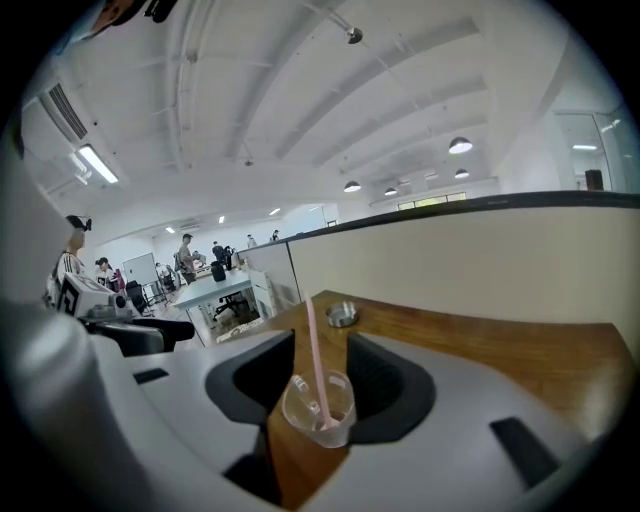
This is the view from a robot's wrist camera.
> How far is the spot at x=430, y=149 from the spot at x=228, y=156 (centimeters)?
About 574.1 cm, straight-line.
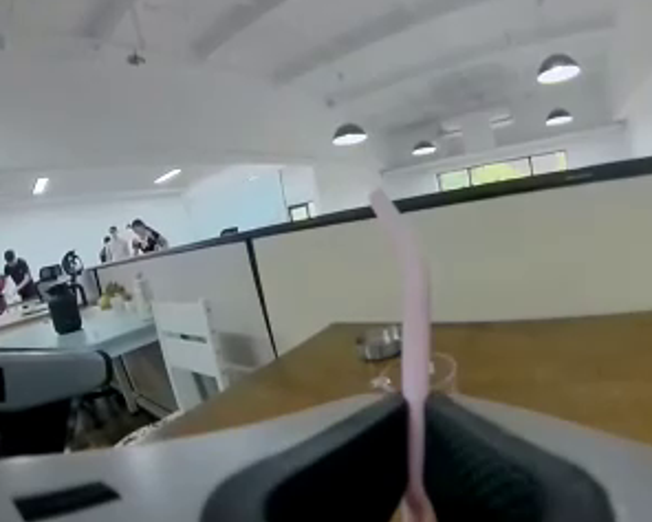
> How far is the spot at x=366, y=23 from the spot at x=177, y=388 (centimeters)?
About 435.8 cm, straight-line.
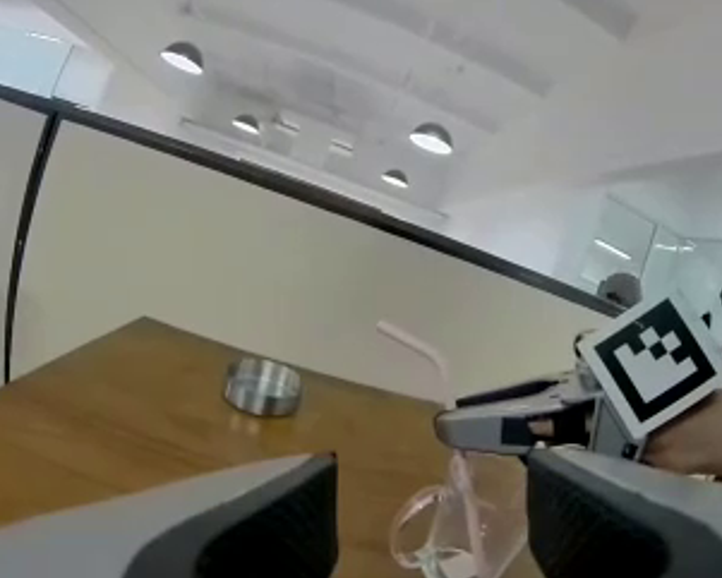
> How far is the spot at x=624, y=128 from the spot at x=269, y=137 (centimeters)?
About 521.1 cm, straight-line.
